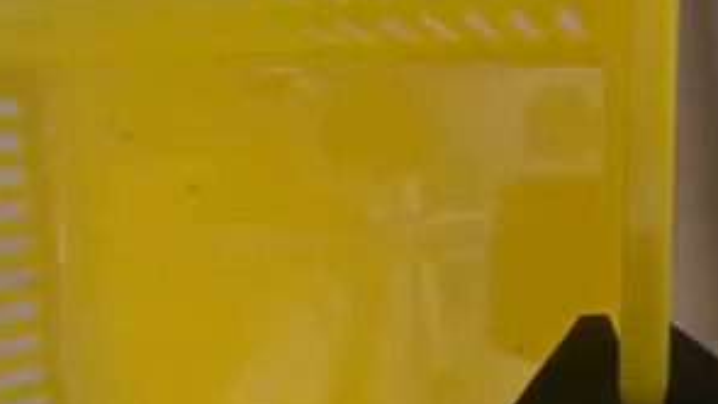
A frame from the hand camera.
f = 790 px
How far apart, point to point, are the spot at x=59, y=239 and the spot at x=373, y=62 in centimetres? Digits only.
8.9

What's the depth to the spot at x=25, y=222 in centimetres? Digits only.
19.4

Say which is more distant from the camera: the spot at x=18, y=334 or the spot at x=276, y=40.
spot at x=18, y=334

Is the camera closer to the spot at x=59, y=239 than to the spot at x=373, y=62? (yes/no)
no

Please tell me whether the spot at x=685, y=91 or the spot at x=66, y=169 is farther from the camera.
spot at x=685, y=91

